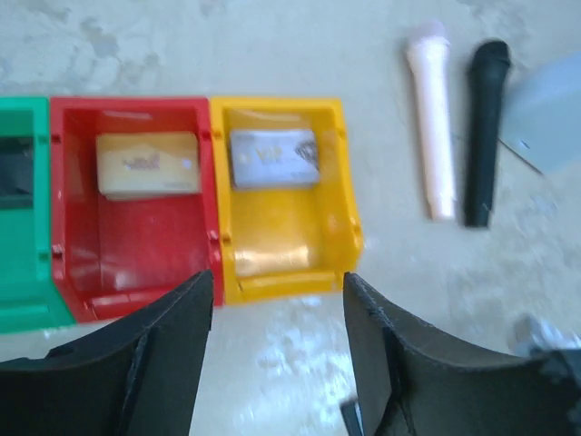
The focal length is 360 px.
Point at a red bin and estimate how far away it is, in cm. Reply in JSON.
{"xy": [122, 253], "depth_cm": 33.2}
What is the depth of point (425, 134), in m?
0.409
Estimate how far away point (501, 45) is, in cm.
41.8
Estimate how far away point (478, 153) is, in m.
0.416
